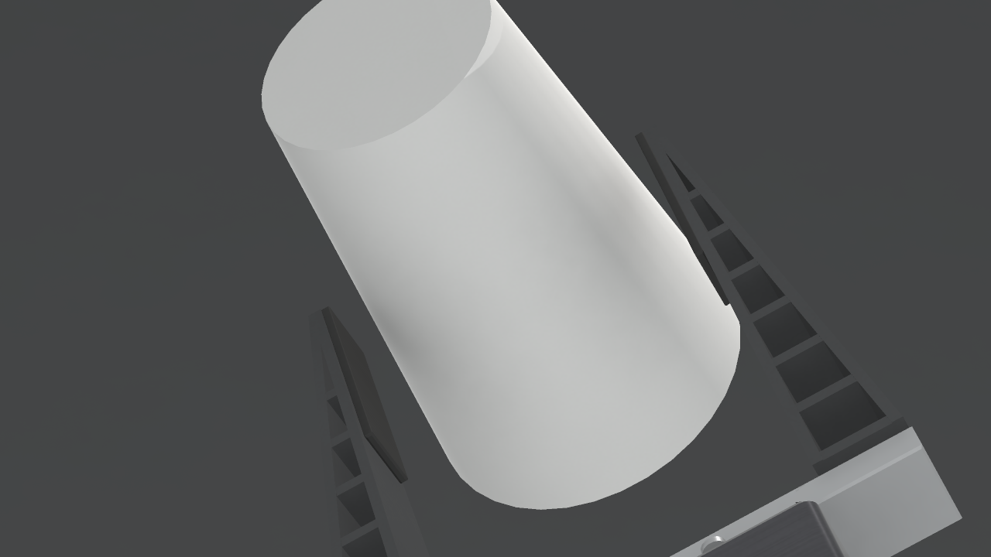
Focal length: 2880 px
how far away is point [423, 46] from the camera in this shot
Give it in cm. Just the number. 59
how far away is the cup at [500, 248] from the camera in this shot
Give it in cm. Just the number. 60
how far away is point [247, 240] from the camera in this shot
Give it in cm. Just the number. 223
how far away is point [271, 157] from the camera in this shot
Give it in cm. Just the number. 232
